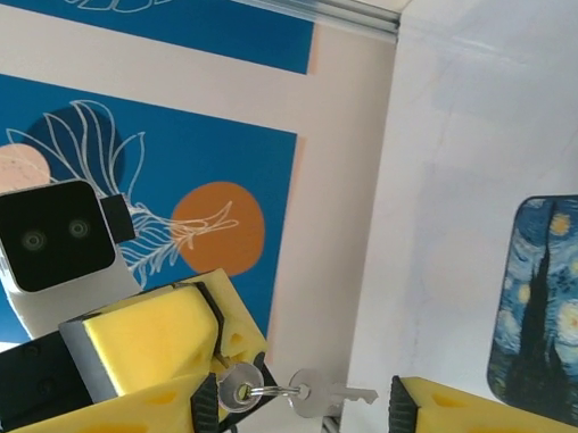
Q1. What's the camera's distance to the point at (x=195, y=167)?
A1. roughly 754 millimeters

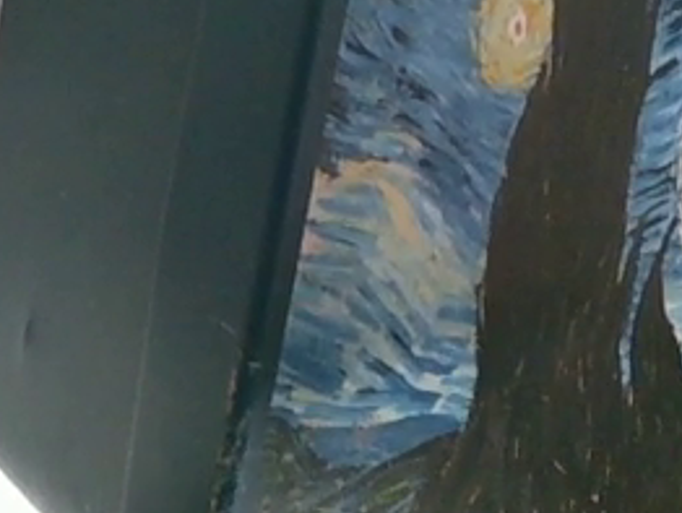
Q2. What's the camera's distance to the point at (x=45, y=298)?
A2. roughly 117 millimeters

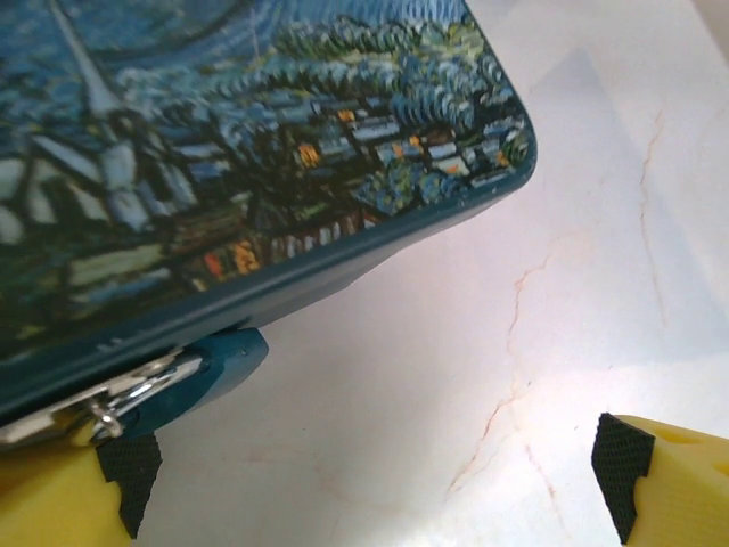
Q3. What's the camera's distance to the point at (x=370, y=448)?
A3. roughly 130 millimeters

